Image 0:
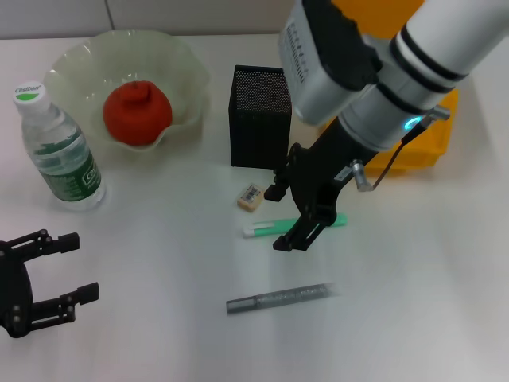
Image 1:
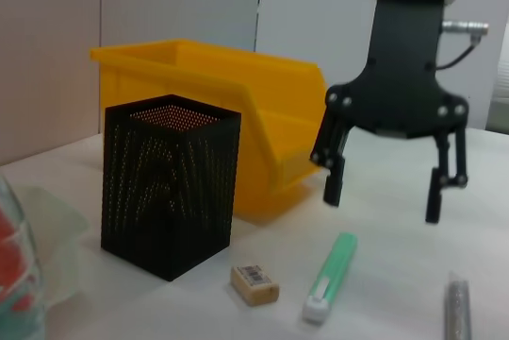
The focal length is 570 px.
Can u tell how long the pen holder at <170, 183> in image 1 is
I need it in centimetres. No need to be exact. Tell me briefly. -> About 14 centimetres, I think.
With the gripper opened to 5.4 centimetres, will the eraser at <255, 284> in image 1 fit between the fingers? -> Yes
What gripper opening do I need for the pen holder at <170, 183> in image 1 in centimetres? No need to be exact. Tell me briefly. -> 10 centimetres
